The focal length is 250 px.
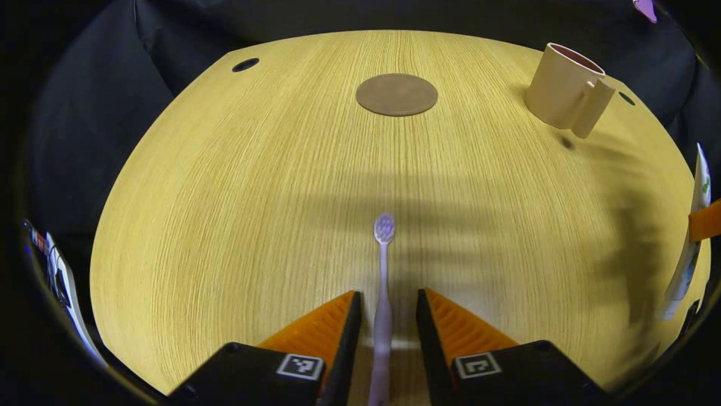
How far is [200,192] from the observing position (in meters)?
0.202

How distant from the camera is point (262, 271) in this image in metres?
0.159

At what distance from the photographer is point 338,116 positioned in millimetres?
226

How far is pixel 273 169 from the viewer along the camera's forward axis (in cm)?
20.2

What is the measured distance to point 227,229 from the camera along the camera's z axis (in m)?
0.179

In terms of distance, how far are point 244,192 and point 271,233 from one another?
53 mm

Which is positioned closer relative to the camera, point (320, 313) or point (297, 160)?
point (320, 313)

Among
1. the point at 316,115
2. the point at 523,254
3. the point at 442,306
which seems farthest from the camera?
the point at 316,115

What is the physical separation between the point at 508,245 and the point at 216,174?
10.54 inches

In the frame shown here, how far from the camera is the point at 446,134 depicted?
0.202 m

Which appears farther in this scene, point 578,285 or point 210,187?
point 210,187

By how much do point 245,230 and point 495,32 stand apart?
1.936 feet

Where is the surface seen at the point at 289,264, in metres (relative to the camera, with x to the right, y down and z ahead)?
(-0.051, 0.049, 0.160)

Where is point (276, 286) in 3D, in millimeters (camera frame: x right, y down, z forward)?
(-61, 66, 153)

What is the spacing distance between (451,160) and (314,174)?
11.4 centimetres

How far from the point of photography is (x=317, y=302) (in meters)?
0.145

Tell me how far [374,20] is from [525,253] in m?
0.500

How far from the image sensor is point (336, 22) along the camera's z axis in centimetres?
34.7

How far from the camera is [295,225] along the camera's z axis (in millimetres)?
174

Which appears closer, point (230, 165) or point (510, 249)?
point (510, 249)

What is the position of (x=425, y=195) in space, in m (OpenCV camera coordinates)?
(0.048, -0.007, 0.174)

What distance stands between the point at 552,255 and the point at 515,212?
51 mm

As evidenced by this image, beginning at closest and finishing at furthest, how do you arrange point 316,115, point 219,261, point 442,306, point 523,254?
point 442,306
point 523,254
point 219,261
point 316,115
